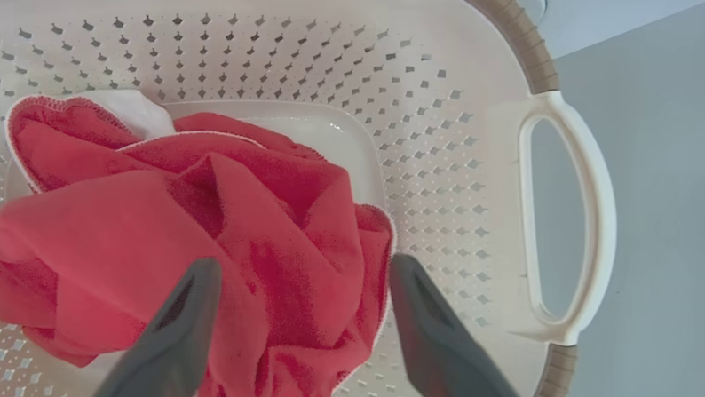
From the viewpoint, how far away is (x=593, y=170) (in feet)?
0.603

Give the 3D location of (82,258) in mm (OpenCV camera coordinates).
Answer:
(-86, 19, 129)

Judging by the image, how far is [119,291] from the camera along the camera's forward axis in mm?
128

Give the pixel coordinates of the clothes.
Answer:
(162,235)

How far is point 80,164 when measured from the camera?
0.549 ft

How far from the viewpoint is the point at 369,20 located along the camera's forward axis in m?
0.224

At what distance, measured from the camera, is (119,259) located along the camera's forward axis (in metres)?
0.130

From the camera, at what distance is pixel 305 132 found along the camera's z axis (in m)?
0.294

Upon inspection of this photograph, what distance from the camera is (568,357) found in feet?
0.648

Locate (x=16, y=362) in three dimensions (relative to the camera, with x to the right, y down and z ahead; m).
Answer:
(-0.167, 0.082, 0.191)

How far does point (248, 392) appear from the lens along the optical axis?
118 mm
